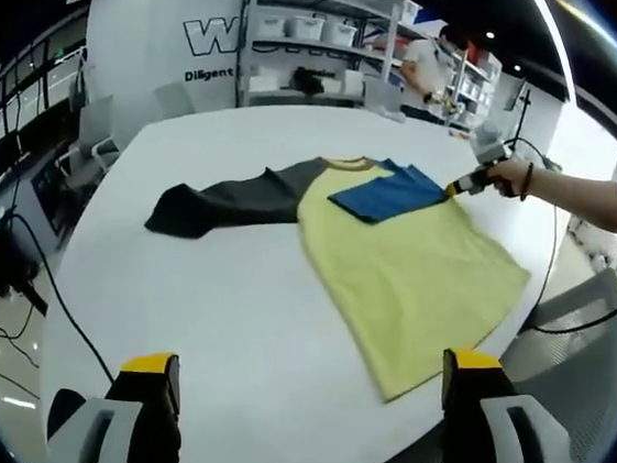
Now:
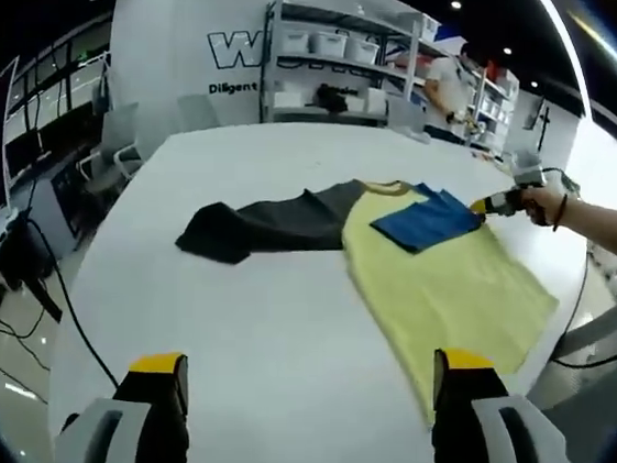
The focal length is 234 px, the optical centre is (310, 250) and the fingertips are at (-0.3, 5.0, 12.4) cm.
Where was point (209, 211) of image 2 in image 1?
[173, 193]
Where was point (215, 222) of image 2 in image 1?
[178, 203]
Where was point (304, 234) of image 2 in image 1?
[262, 210]
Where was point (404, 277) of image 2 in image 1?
[358, 248]
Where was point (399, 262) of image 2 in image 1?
[355, 233]
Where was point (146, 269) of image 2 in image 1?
[118, 251]
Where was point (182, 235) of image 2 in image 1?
[150, 218]
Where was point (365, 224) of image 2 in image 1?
[323, 198]
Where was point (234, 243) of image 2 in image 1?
[196, 221]
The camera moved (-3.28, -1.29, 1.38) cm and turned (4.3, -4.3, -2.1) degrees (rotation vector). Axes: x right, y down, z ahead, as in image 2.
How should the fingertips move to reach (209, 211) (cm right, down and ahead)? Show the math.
Match in image 1: (173, 193)
Lens distortion: too large to triangulate
Depth ≈ 27.9 cm
Right of the camera ≈ -13.0 cm
Down from the camera ≈ -5.0 cm
Offset = (right, down, depth) - fingertips = (-13.0, -5.0, 27.9) - (-0.3, 5.0, 12.4) = (-12.7, -10.0, 15.5) cm
Would the fingertips close on that exact spot? no
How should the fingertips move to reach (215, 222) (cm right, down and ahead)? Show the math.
Match in image 1: (178, 203)
Lens distortion: too large to triangulate
Depth ≈ 28.2 cm
Right of the camera ≈ -12.2 cm
Down from the camera ≈ -3.5 cm
Offset = (right, down, depth) - fingertips = (-12.2, -3.5, 28.2) - (-0.3, 5.0, 12.4) = (-11.9, -8.5, 15.8) cm
Would the fingertips close on that exact spot? no
